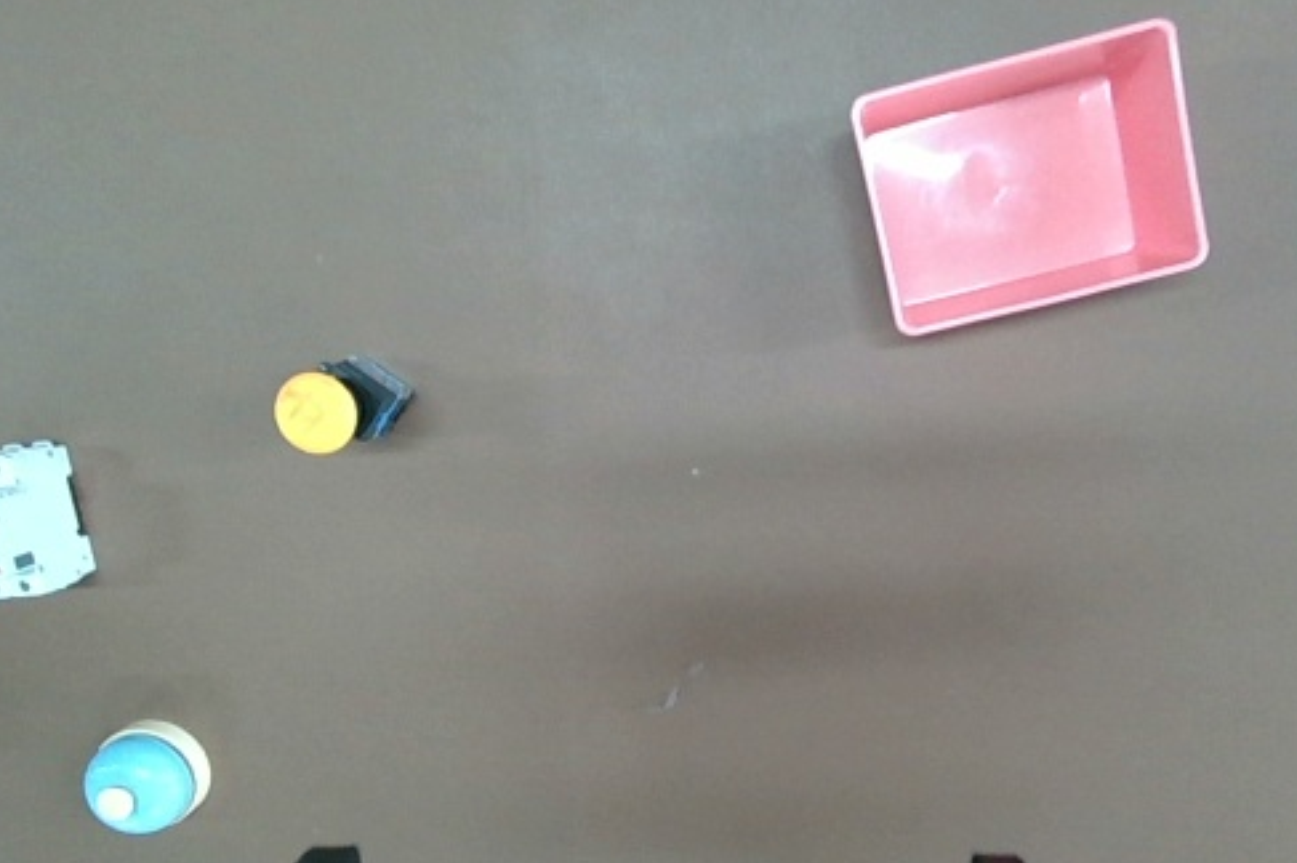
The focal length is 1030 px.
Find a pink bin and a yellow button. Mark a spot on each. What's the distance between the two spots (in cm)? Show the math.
Pink bin: at (1032, 179), depth ≈ 52.4 cm
Yellow button: at (315, 406), depth ≈ 46.7 cm
Offset across the image ≈ 36.2 cm
Depth offset = 52.4 − 46.7 = 5.7 cm
Total distance = √(offset across the image² + depth offset²) = √(36.2² + 5.7²) = 36.6 cm
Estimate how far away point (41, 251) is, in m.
0.55
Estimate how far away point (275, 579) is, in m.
0.58
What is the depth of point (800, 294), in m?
0.54
